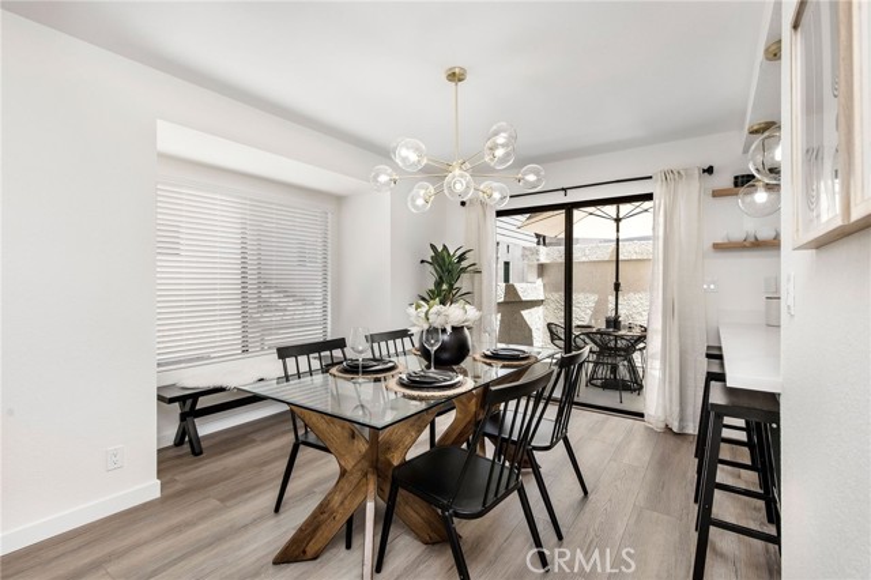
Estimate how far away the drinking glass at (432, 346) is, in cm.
226.4
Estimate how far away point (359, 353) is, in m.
2.188
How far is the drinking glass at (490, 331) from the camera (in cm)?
299.8
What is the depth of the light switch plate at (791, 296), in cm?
120.1
